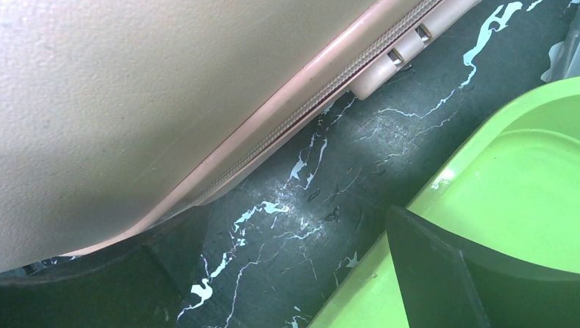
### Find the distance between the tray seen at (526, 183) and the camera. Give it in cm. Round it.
about 21 cm

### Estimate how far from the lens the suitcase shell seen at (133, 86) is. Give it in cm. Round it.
about 7 cm

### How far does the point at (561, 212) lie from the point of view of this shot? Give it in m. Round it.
about 0.21 m

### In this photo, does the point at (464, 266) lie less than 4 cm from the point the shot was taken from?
nope

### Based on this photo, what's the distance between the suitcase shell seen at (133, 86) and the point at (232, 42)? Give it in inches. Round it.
about 1 in

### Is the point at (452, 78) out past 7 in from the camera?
yep

